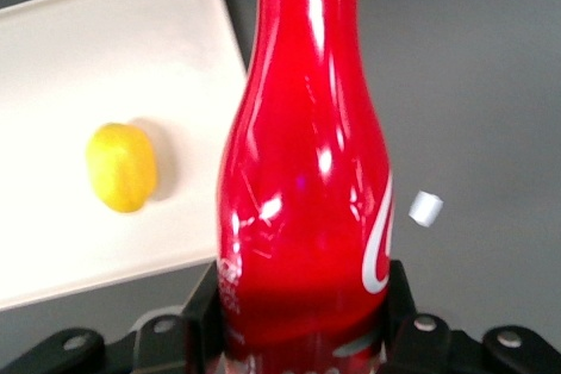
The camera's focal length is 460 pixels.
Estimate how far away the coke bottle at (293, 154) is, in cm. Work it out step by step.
True size ~ 4.3 cm
Opposite edges: (224, 154), (386, 154)
Size in pixels = 386 - 224 = 162 px
Depth = focal length * true size / size in pixels = 460 * 4.3 / 162 = 12.2 cm
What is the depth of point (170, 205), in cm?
42.5
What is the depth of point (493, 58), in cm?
39.6
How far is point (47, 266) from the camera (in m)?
0.438
